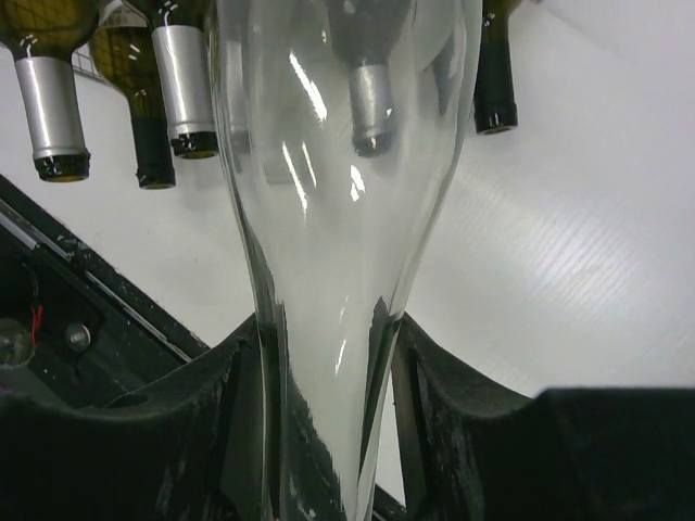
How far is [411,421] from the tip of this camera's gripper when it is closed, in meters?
0.054

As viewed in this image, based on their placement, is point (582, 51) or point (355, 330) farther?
point (582, 51)

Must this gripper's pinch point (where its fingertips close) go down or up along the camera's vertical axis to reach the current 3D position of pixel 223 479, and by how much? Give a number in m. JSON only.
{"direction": "down", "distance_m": 0.024}

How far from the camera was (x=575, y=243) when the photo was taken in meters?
0.341

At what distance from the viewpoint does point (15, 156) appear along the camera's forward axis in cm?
44.4

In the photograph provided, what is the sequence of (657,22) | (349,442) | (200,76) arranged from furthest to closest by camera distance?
(657,22)
(200,76)
(349,442)

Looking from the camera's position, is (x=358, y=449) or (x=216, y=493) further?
(x=358, y=449)

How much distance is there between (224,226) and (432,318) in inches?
8.27

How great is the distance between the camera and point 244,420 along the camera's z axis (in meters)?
0.103

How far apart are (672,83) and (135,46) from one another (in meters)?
0.412

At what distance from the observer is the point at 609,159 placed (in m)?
0.330

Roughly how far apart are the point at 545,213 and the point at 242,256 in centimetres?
26.7

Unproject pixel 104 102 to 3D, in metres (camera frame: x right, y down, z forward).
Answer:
(-0.242, -0.158, 0.416)

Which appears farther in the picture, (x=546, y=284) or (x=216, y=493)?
(x=546, y=284)

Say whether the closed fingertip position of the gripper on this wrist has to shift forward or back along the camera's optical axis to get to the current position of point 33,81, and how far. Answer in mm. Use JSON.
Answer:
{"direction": "forward", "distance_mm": 100}

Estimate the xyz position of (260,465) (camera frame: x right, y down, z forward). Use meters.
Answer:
(-0.026, 0.058, 0.120)

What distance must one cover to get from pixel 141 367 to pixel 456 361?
42.4 cm

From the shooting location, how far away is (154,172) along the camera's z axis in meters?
0.348

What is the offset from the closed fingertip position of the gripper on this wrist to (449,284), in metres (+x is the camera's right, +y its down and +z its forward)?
(0.090, -0.001, 0.215)

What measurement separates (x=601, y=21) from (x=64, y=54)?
14.85 inches

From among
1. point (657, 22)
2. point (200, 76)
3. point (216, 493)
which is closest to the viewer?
point (216, 493)

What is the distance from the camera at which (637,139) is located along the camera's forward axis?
324mm

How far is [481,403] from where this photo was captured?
7.1 cm

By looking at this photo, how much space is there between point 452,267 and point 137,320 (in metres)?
0.318

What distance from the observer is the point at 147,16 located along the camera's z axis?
0.238 meters

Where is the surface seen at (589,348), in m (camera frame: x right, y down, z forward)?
(0.196, 0.071, 0.346)

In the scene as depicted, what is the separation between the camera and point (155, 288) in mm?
420
